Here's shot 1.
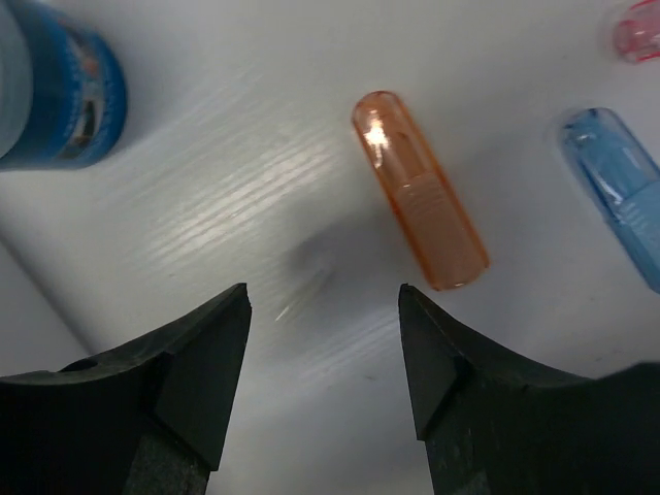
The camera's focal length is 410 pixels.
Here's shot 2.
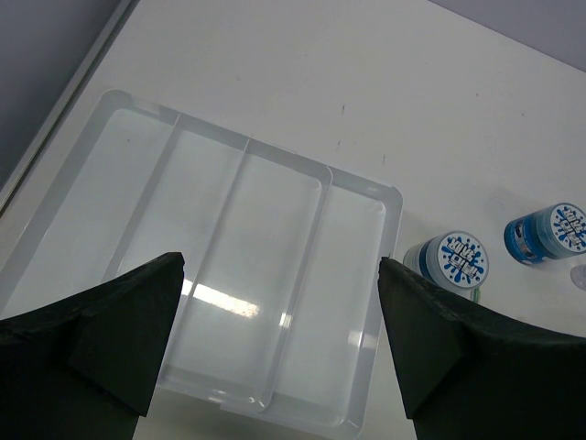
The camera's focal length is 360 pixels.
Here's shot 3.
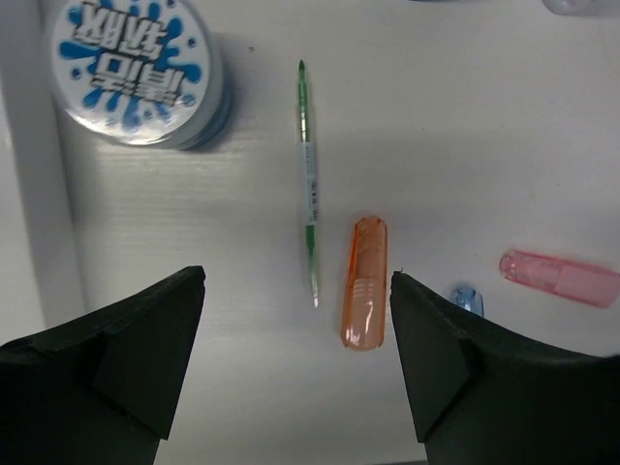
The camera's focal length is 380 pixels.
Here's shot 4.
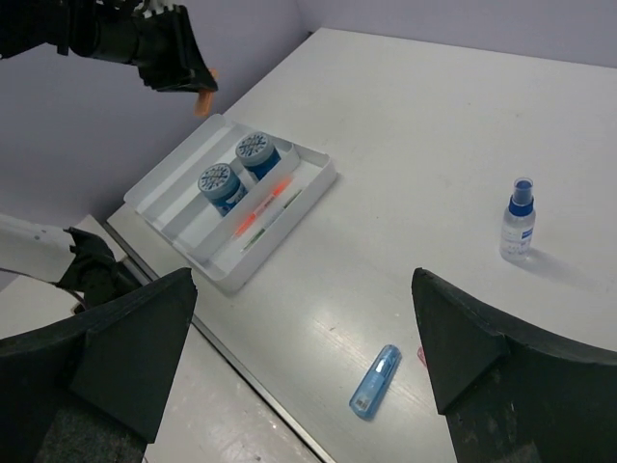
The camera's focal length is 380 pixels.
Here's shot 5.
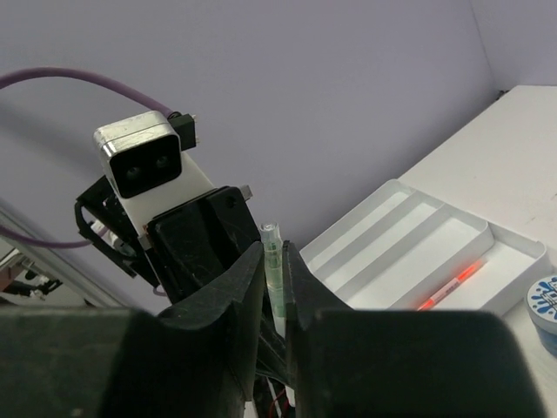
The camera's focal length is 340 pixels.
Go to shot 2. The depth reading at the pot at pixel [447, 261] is 368mm.
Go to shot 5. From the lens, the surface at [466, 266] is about 499mm away.
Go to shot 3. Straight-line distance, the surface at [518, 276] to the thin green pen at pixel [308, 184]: 151mm.
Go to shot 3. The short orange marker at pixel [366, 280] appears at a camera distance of 232mm.
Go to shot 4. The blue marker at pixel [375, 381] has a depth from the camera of 419mm.
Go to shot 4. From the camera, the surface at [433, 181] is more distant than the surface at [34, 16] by 214mm.
